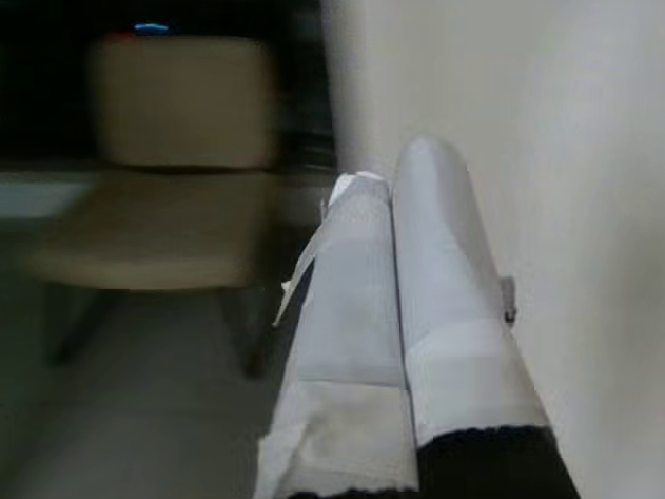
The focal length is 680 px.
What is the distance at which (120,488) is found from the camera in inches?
62.29

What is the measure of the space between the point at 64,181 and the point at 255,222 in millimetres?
980

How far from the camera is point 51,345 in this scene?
1.98m

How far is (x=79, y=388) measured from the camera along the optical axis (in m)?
1.84

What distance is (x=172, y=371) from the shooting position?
188.3cm

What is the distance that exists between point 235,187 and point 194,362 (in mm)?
537

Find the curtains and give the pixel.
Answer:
(658,168)

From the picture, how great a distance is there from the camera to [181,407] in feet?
5.85

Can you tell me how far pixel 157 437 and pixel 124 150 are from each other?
89.2cm

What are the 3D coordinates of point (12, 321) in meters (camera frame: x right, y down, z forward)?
(-0.987, 0.221, 2.083)

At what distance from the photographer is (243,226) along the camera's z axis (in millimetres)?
1873

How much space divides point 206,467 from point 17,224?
140.3cm

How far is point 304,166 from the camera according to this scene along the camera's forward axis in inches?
91.88

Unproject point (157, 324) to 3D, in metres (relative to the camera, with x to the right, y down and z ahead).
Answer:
(-0.531, 0.227, 2.057)

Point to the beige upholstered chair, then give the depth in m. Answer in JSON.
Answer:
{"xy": [163, 177], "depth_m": 2.115}

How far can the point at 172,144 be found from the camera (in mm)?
2067
